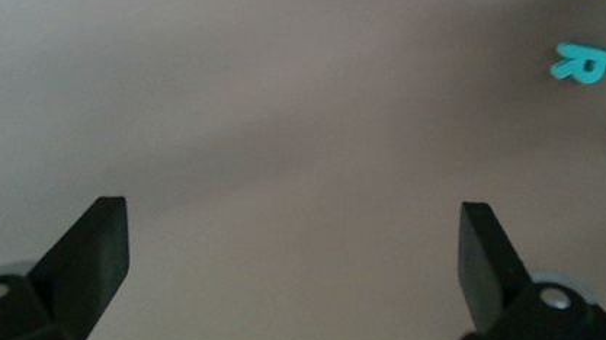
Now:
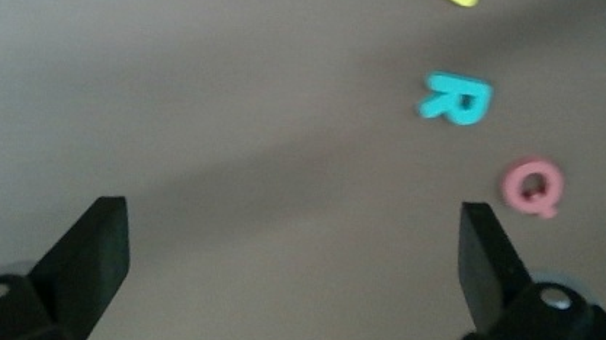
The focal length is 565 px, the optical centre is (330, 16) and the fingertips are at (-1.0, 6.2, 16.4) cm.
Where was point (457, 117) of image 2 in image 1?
[581, 77]
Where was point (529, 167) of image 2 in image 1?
out of view
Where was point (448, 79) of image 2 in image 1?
[575, 47]
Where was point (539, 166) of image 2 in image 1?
out of view
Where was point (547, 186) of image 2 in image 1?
out of view
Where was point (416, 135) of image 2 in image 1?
[547, 92]
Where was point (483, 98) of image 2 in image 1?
[602, 62]
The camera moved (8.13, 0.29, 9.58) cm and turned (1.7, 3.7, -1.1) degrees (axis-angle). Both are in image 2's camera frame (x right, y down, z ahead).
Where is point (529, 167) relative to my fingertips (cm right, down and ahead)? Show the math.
Match in image 1: out of view, so can't triangulate
Estimated depth ≈ 31.6 cm
Right of the camera = (x − centre x) × depth / focal length = (529 − 330) × 31.6 / 565 = 11.1 cm
Down from the camera = (y − centre y) × depth / focal length = (167 − 16) × 31.6 / 565 = 8.4 cm
From the fingertips = (right, down, depth) − fingertips = (11.1, 8.4, 31.6) − (-1.0, 6.2, 16.4) = (12.1, 2.2, 15.2) cm
If I closed now, would that point be between the fingertips? no
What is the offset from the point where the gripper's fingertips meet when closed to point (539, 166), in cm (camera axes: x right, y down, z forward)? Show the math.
Match in image 1: out of view, so can't triangulate
Estimated depth ≈ 31.6 cm
Right of the camera ≈ 11.8 cm
Down from the camera ≈ 8.5 cm
From the fingertips = (right, down, depth) − fingertips = (11.8, 8.5, 31.6) − (-1.0, 6.2, 16.4) = (12.8, 2.3, 15.2) cm
If I closed now, would that point be between the fingertips? no
